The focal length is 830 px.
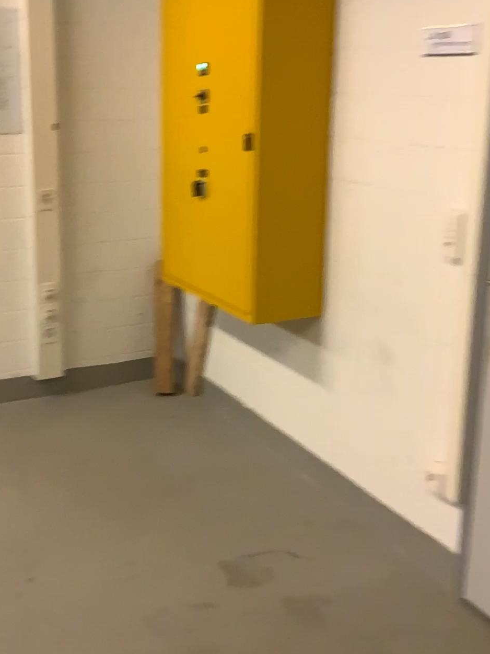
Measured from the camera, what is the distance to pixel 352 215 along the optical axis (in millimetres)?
2921

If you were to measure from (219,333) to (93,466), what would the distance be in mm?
876

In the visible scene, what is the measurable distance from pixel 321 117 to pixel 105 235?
4.93 ft

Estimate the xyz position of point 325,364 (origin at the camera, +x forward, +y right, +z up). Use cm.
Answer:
(320, 30, -14)

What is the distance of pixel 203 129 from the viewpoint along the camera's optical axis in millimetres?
3142

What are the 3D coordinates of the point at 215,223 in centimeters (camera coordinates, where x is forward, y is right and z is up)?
(316, -11, 39)

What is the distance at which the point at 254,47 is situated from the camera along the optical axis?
108 inches

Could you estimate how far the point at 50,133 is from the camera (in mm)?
3718

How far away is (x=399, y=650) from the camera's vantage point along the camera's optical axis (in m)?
2.41

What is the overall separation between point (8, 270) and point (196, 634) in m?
2.05

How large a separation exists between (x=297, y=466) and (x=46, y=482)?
0.99m

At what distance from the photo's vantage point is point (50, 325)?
13.0 feet

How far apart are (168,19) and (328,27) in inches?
31.4

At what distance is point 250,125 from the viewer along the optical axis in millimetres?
2822

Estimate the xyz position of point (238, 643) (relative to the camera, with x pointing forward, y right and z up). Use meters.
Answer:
(2.42, -0.02, -0.88)

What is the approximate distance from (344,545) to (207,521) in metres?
0.49

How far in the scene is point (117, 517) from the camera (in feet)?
9.94

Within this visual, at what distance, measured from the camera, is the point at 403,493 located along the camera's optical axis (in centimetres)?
290
